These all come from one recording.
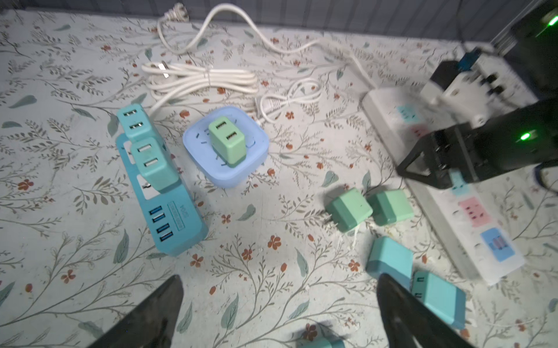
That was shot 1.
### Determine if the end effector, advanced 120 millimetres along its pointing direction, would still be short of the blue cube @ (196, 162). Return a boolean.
True

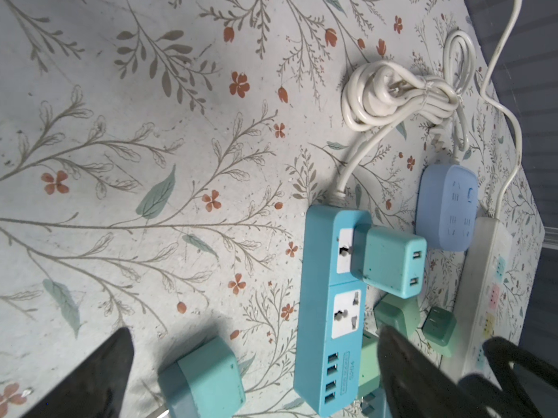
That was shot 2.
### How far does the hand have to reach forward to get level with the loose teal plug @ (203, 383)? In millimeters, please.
Approximately 34 millimetres.

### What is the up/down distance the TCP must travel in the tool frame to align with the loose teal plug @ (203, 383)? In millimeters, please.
Looks like 83 millimetres down.

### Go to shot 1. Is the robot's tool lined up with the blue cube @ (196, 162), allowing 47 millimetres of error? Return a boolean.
False

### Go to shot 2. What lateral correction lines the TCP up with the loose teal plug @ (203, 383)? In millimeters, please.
Estimate: 30 millimetres left.

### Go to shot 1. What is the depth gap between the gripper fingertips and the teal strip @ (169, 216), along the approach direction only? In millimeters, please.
113 millimetres.

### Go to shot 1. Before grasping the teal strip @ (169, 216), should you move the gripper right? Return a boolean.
False

